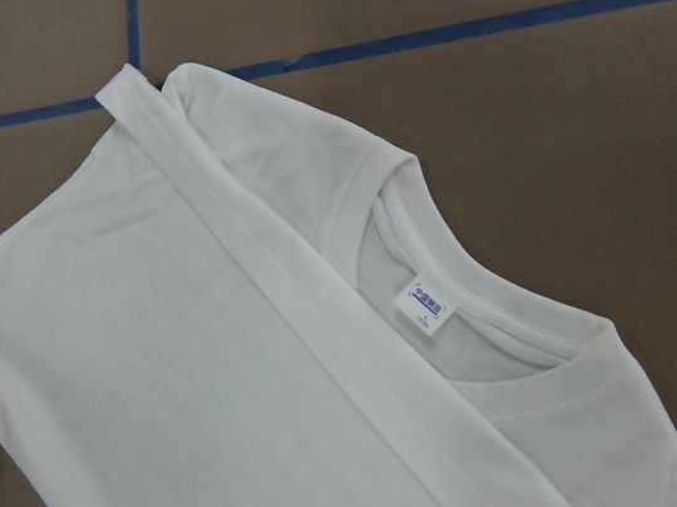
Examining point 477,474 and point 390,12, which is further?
point 390,12

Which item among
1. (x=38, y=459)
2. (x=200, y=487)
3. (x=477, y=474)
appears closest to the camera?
(x=477, y=474)

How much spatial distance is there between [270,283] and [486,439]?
0.164 m

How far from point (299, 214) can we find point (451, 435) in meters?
0.165

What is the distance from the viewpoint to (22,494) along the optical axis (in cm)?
45.9

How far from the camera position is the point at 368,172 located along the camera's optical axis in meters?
0.369

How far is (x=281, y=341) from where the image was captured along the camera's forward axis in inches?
15.13

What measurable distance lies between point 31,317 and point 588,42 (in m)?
0.427

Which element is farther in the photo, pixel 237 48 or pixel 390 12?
pixel 237 48

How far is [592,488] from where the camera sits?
31.7 centimetres

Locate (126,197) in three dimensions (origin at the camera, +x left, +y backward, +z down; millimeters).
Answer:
(155, -431, -41)

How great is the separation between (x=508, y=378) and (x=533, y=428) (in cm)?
3.1

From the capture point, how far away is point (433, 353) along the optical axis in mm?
352

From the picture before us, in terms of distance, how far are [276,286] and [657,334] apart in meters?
0.225

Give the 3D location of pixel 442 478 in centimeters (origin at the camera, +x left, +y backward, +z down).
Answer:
(-6.0, -34.4, 13.1)

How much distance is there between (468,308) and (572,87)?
0.456ft

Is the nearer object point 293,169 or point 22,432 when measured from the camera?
point 293,169

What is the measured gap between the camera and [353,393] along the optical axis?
0.365 metres

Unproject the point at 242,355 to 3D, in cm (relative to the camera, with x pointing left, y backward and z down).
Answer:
(6.4, -39.3, 6.8)

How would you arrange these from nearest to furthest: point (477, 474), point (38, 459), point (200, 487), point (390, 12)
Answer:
point (477, 474) < point (390, 12) < point (200, 487) < point (38, 459)

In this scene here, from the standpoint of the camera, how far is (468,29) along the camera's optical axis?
1.156ft

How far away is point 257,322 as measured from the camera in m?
0.391

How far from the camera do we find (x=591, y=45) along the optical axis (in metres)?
0.329
